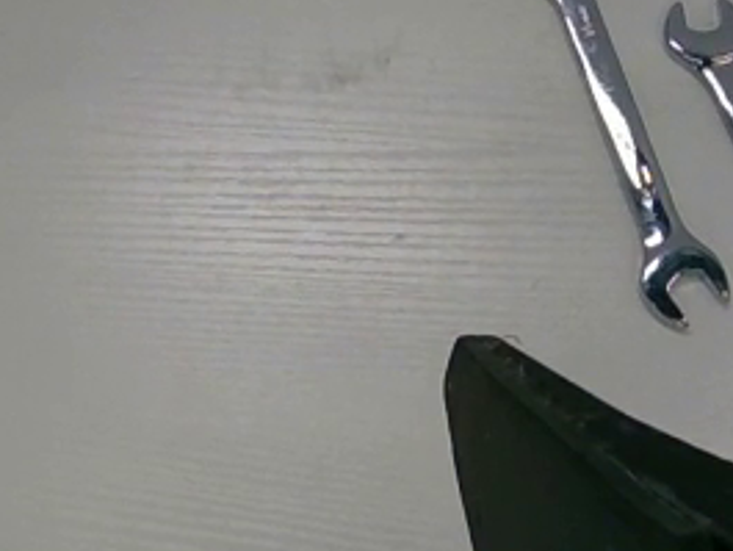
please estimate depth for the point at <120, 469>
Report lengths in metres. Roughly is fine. 0.35 m
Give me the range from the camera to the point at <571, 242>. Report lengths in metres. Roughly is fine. 0.35 m
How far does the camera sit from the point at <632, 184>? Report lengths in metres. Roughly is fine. 0.36 m
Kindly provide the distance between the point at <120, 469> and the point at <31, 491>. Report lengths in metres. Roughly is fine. 0.03 m
